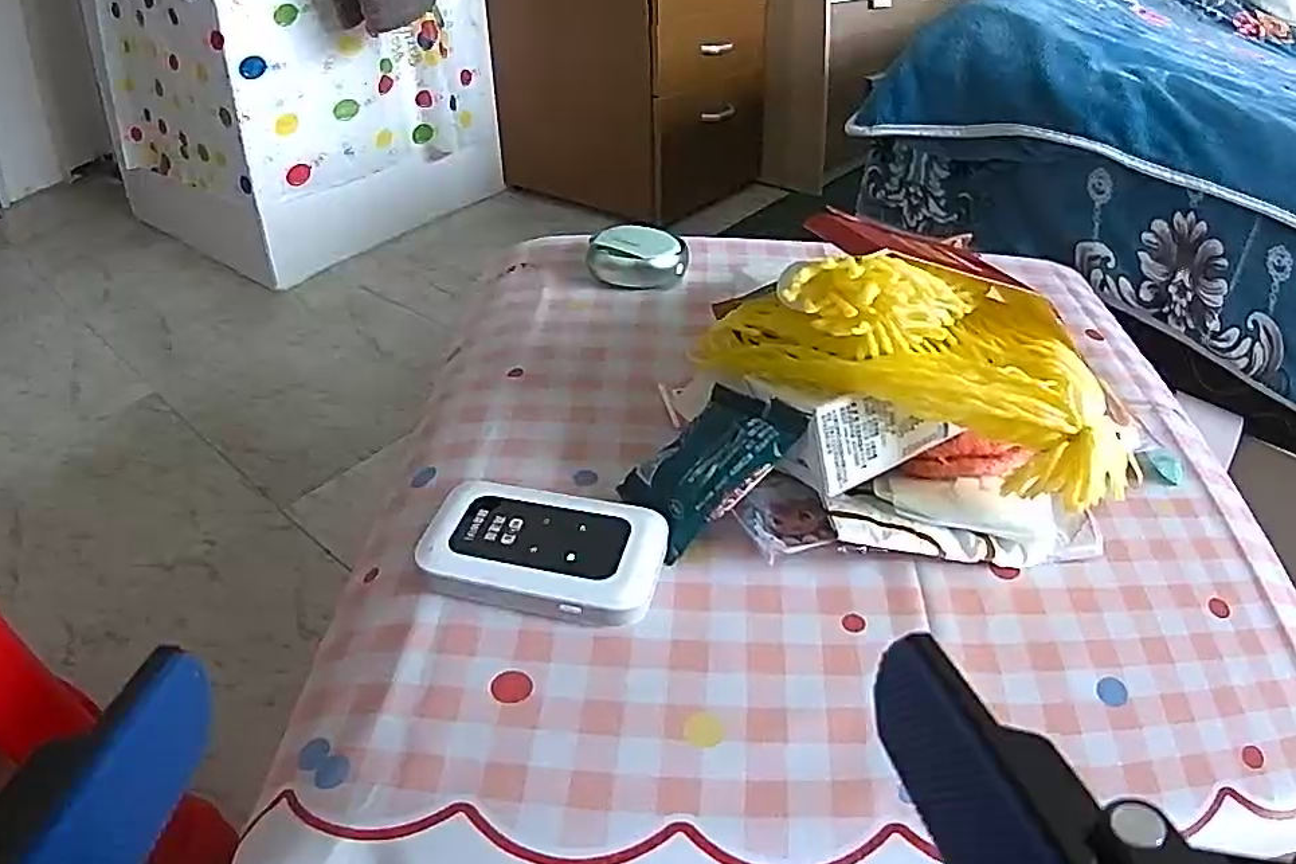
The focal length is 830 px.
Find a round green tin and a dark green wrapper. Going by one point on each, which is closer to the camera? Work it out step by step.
Round green tin: pixel (635, 257), depth ≈ 52.9 cm
Dark green wrapper: pixel (709, 461), depth ≈ 33.7 cm
Comparison: 33.7 < 52.9
Closer to the camera: dark green wrapper
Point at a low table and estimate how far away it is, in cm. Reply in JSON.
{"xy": [760, 728], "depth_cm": 26.8}
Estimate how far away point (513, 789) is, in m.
0.256
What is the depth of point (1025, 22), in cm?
55.7
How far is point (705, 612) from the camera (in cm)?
31.4
